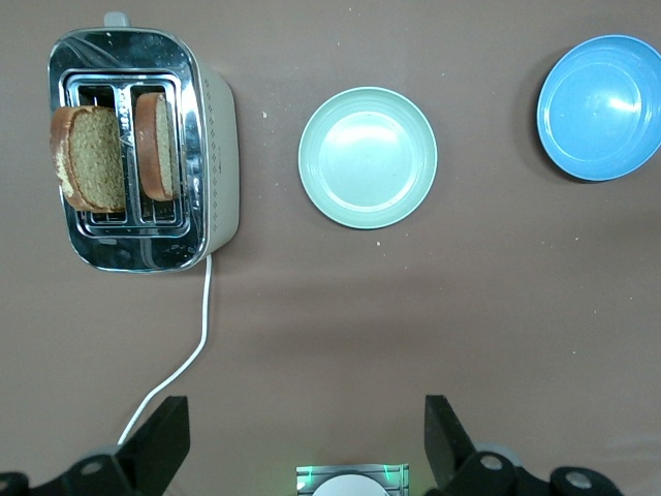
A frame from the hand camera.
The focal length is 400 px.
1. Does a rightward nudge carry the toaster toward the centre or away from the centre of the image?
toward the centre
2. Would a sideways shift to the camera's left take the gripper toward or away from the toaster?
toward
